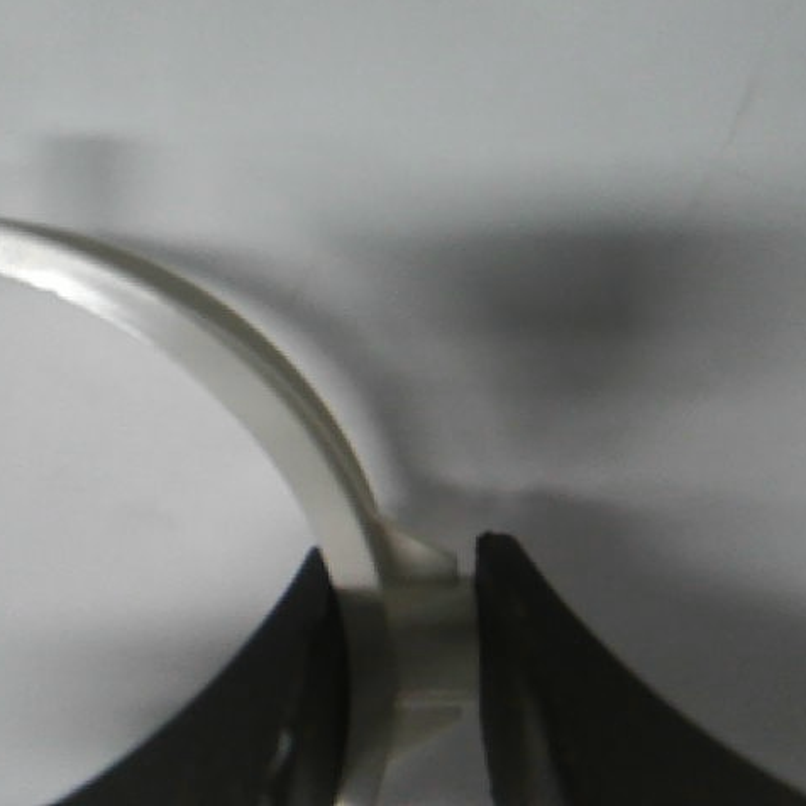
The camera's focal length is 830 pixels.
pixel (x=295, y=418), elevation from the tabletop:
4.9 cm
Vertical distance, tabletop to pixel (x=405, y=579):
4.5 cm
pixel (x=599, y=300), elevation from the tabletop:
0.0 cm
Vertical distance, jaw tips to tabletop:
3.6 cm
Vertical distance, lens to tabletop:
14.9 cm
